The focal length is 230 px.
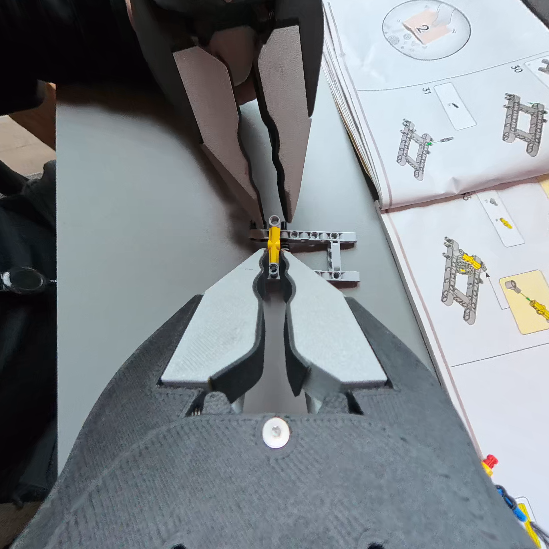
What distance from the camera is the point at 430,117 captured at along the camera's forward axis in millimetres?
205

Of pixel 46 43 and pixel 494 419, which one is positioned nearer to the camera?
pixel 494 419

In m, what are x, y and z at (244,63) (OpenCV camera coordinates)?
(-0.019, -0.132, 0.144)

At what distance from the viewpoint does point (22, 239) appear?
25.2cm

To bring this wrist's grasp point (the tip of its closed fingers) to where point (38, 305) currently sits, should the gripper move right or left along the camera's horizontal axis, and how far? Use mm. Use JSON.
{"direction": "left", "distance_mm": 240}

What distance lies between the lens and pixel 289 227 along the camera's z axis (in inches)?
7.74

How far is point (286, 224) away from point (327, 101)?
142mm

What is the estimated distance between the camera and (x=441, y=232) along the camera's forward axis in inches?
7.32

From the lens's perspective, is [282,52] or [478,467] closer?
[478,467]

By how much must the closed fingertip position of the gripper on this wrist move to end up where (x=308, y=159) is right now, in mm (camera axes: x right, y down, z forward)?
(32, -92, 59)

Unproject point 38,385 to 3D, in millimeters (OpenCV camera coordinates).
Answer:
(-239, 112, 233)

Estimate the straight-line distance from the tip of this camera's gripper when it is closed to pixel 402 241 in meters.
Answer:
0.109

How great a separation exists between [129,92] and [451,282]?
0.351 m

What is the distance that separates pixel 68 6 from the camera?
18.5 centimetres

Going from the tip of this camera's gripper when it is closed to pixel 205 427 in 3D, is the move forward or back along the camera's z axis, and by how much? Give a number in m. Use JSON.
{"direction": "back", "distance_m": 0.102}

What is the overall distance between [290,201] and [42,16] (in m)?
0.260

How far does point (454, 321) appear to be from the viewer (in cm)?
17.0

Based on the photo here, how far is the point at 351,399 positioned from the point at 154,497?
46mm

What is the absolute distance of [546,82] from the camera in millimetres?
195

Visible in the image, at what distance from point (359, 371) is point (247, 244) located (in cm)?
14.7

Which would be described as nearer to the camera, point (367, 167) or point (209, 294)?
point (209, 294)

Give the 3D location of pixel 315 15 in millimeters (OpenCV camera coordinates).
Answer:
(21, -133, 118)

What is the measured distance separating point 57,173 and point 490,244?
38.6 cm

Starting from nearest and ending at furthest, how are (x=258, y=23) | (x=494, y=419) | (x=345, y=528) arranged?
1. (x=345, y=528)
2. (x=258, y=23)
3. (x=494, y=419)

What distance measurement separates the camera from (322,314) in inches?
3.42

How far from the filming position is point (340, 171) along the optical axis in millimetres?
207

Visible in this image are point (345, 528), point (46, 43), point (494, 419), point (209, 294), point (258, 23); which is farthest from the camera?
point (46, 43)
